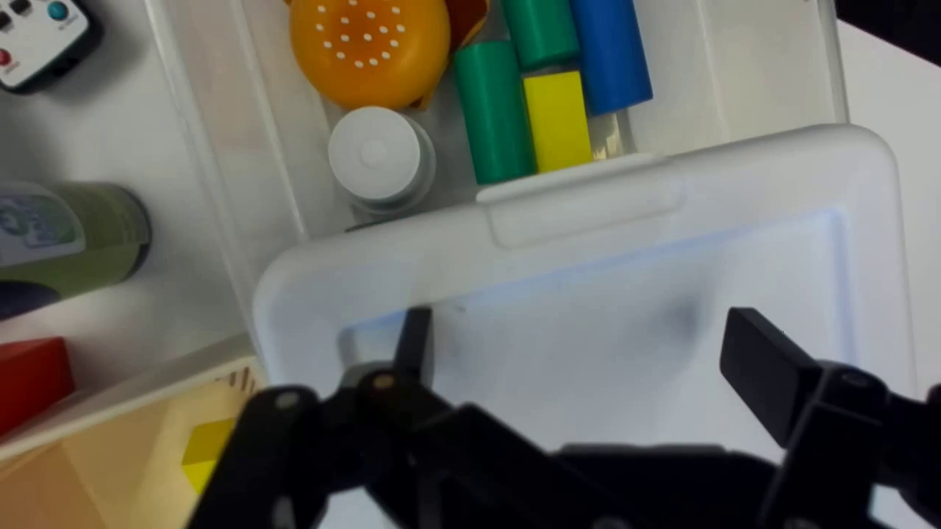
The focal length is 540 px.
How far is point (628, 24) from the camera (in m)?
0.236
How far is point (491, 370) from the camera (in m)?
0.163
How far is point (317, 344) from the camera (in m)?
0.152
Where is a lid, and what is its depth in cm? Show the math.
Location: (373, 140)
Opposite edges: (374, 107), (374, 200)
Span in pixels = 200 − 107 = 93 px
Physical span ≈ 3.5 cm
Distance from the camera = focal length × physical span ÷ span in pixels = 540 × 3.5 ÷ 93 = 20.3 cm
